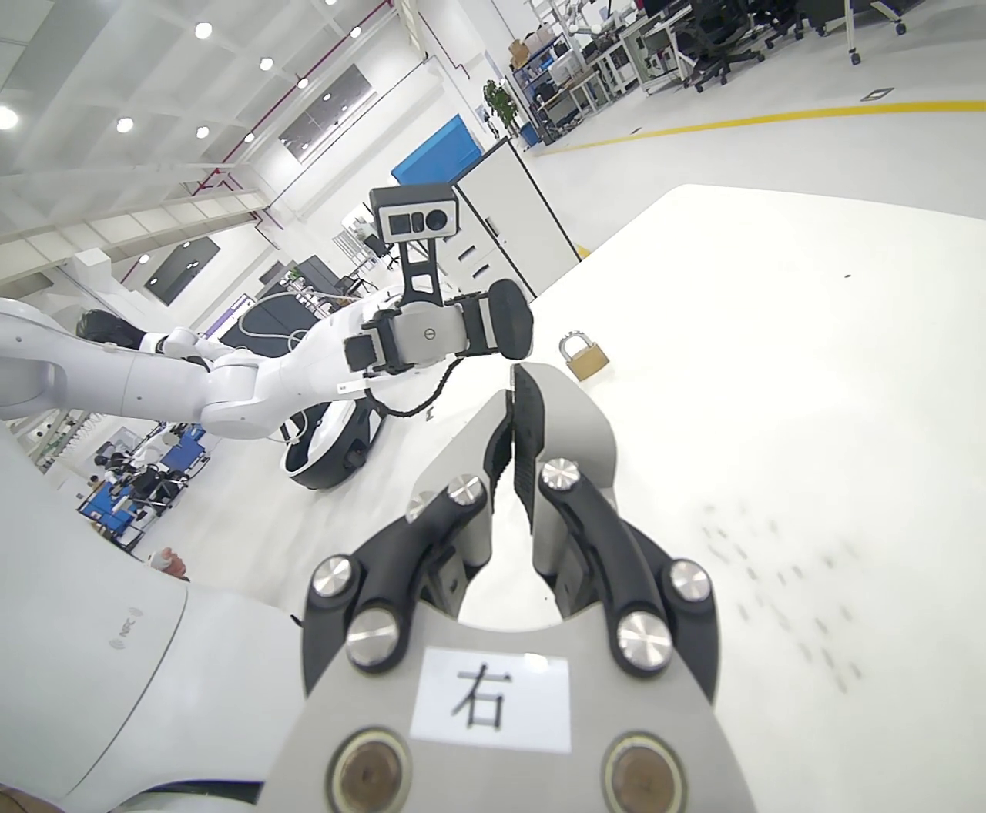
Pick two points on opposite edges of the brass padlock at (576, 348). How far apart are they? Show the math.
Real size ≈ 5.7 cm
Endpoints: (566, 334), (595, 372)
Size in pixels = √((595 - 566)² + (372 - 334)²) = 48 px
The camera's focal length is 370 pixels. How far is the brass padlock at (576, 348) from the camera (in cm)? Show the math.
Distance from the camera = focal length · real size / size in pixels = 370 · 5.7 / 48 = 43.9 cm
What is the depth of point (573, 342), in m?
0.452
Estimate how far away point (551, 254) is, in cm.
229.0
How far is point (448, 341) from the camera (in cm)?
29.1
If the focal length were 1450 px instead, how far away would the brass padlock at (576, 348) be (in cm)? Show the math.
Distance from the camera = focal length · real size / size in pixels = 1450 · 5.7 / 48 = 172.2 cm
